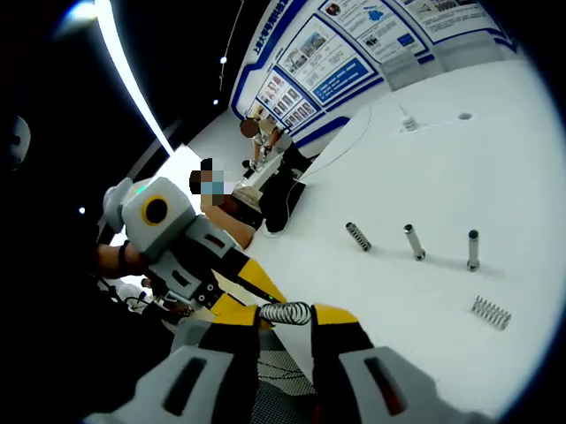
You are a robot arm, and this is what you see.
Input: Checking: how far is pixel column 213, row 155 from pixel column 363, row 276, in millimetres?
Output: Around 4568mm, point to point.
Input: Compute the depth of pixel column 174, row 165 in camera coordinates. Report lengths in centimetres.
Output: Approximately 368.7cm.
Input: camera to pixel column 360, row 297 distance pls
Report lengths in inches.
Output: 8.8in.
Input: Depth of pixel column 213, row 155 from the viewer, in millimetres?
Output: Roughly 4079mm from the viewpoint.
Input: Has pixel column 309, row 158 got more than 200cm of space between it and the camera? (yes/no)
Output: Yes
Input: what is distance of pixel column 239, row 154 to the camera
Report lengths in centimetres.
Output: That's 430.7cm.
